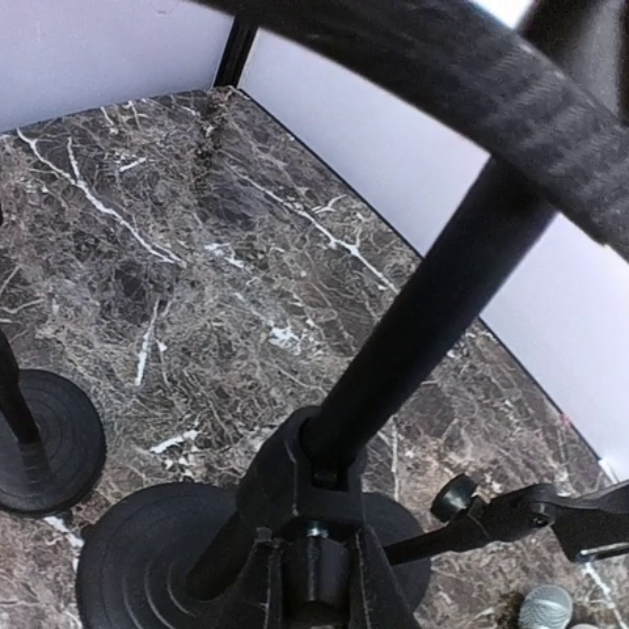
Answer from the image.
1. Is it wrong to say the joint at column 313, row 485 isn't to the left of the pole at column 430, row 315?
yes
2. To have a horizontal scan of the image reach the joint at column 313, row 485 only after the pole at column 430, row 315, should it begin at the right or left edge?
right
